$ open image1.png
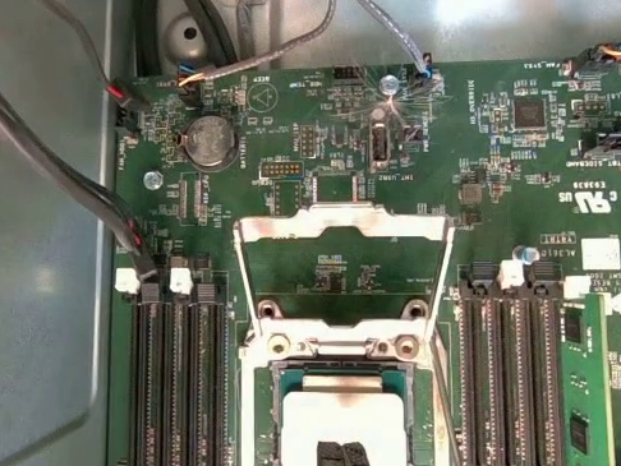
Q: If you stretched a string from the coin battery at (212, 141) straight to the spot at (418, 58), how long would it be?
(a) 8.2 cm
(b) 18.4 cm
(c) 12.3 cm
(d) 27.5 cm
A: a
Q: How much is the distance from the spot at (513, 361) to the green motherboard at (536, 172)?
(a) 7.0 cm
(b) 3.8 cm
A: a
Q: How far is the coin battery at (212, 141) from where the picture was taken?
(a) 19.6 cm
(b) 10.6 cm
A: a
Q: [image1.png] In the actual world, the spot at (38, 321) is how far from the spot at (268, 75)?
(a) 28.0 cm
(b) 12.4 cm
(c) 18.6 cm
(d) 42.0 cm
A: b
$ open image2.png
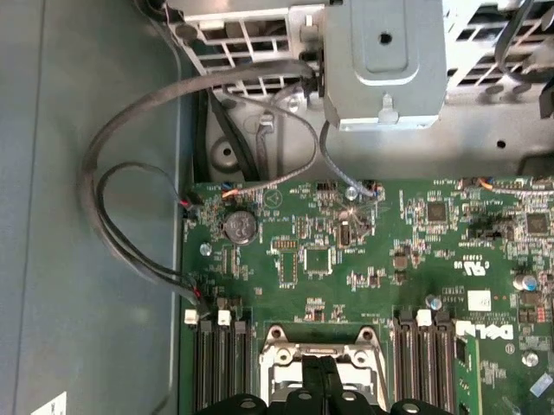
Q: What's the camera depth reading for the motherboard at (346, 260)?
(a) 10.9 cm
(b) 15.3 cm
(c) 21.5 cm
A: c
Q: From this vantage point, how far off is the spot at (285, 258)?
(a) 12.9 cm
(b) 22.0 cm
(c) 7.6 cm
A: b
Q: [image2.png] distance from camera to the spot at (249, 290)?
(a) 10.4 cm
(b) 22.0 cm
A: b
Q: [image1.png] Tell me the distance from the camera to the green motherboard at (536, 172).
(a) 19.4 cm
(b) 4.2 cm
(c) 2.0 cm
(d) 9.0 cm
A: a
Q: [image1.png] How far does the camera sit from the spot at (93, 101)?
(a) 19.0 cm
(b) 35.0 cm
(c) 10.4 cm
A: a
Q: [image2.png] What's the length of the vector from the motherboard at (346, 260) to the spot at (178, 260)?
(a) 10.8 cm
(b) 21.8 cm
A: a
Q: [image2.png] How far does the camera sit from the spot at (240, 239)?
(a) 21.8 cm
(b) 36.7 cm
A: a
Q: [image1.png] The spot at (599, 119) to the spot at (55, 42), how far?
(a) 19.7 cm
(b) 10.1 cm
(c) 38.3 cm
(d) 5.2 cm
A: a
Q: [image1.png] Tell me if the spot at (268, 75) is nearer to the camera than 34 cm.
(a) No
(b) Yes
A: b
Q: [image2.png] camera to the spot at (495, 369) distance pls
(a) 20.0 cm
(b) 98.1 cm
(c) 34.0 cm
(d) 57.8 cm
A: a
